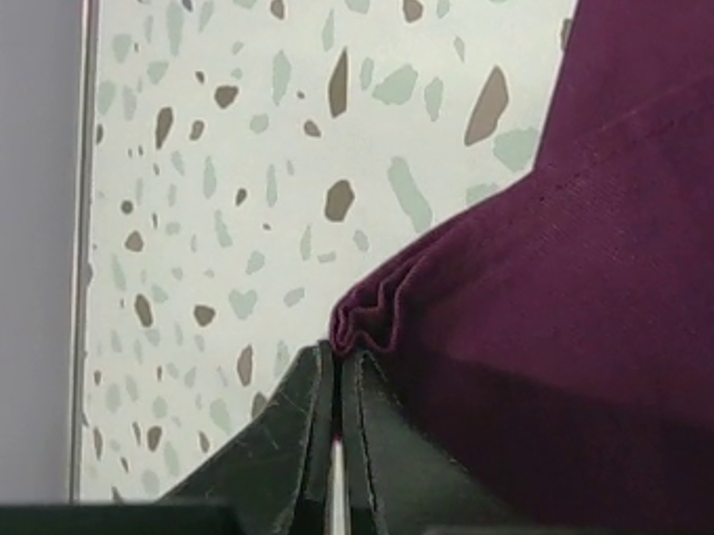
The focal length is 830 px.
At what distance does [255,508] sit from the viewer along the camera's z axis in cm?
7.8

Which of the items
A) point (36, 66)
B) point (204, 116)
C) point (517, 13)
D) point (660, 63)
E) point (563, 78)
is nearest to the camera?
point (660, 63)

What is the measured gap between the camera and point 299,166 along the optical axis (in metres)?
0.34

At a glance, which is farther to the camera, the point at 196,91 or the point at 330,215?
the point at 196,91

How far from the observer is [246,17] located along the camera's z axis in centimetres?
36.5

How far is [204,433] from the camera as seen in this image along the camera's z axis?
1.360 feet

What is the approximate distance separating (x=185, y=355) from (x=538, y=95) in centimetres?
24.2

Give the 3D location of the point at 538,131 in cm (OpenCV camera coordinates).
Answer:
(5.6, -4.2, 25.7)

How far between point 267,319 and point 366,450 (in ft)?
0.91

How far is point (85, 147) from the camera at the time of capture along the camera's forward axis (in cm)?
52.2

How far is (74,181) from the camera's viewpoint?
0.57m

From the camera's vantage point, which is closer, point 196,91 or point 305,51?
point 305,51

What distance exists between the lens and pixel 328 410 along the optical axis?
11.2 cm

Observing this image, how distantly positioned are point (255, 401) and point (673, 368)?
0.22 meters

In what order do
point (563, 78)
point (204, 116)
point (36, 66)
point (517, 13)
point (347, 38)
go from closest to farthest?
point (563, 78)
point (517, 13)
point (347, 38)
point (204, 116)
point (36, 66)

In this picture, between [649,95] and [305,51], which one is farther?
[305,51]

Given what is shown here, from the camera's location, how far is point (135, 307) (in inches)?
18.09

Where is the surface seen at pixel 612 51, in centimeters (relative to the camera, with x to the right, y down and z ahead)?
(7.0, -5.9, 22.7)

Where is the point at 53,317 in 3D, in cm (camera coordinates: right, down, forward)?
(-21.7, 3.6, 58.5)

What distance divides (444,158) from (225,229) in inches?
5.47

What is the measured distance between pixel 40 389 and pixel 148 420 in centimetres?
17.4

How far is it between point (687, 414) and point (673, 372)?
0.01 m

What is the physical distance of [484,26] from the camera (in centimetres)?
26.9
